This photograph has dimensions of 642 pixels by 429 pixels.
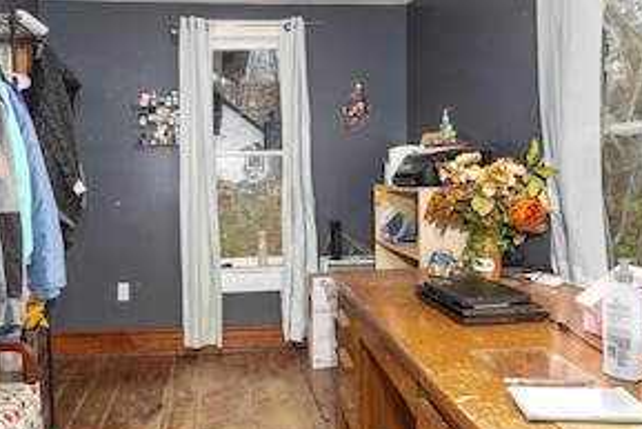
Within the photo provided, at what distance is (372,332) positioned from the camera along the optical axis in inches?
79.7

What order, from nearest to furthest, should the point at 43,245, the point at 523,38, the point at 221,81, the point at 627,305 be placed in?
the point at 627,305 < the point at 43,245 < the point at 523,38 < the point at 221,81

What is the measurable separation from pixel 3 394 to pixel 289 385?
1.69m

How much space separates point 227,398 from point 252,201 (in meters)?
1.38

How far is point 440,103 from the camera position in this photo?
3.50 m

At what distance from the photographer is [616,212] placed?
2.12m

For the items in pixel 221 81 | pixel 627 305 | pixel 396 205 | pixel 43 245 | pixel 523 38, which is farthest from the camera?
pixel 221 81

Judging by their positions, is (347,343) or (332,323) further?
(332,323)

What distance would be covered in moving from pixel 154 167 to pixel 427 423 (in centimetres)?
294

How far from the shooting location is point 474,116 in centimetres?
306

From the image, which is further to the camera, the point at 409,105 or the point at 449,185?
the point at 409,105

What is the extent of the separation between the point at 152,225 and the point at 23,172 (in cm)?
193

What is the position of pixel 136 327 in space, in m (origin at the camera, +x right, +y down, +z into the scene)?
(-1.21, 0.72, 3.94)

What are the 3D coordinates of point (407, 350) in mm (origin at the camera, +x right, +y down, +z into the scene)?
(198, 312, 1492)

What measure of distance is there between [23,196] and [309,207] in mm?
2155

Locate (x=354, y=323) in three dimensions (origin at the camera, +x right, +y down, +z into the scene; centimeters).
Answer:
(11, 38, 227)

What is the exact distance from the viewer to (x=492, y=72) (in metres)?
2.85

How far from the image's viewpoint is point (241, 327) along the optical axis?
4.08 meters

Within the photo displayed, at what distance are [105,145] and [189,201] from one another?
669mm

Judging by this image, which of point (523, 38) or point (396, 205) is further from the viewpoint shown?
point (396, 205)

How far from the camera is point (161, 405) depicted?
3.16 metres

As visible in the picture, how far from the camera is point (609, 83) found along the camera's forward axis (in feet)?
6.88

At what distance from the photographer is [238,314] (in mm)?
4089
